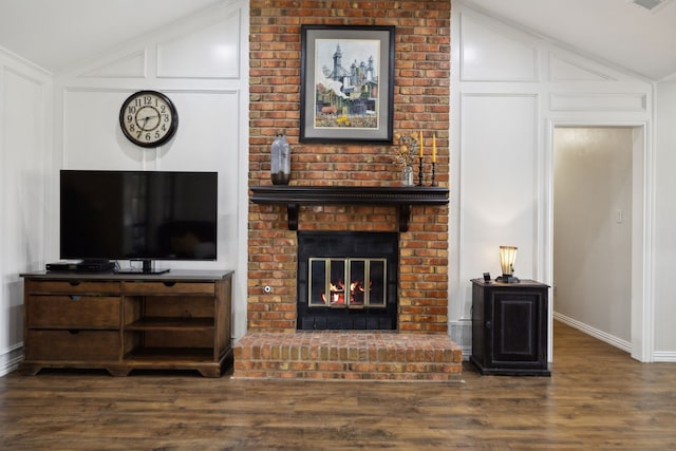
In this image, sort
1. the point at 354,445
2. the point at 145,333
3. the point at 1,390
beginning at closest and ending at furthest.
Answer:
the point at 354,445 → the point at 1,390 → the point at 145,333

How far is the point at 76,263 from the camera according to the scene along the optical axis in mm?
3582

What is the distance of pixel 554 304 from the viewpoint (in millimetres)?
5426

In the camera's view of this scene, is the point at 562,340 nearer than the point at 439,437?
No

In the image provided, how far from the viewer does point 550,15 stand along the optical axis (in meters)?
3.44

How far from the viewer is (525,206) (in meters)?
3.82

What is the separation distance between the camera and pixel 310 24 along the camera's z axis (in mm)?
3750

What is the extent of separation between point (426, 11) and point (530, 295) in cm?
241

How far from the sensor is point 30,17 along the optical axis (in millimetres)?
3090

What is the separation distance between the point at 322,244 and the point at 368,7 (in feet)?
6.47

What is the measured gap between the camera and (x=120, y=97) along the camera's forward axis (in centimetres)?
382

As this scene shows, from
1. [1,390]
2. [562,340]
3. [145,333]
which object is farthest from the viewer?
[562,340]

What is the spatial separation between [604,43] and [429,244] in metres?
2.03

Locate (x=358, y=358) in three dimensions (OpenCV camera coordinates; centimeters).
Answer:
(15, 95, 330)

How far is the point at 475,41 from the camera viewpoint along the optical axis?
382 cm

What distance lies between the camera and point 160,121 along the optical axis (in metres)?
3.78

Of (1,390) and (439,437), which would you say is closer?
(439,437)

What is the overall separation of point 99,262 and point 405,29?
3.09 metres

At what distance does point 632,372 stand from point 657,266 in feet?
2.95

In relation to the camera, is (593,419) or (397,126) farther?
(397,126)

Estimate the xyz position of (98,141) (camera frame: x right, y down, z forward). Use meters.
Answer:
(-1.98, -0.70, 3.81)

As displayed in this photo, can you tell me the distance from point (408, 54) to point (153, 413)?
3190 millimetres

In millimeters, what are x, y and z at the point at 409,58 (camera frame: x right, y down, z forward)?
(586, -1371, 3787)
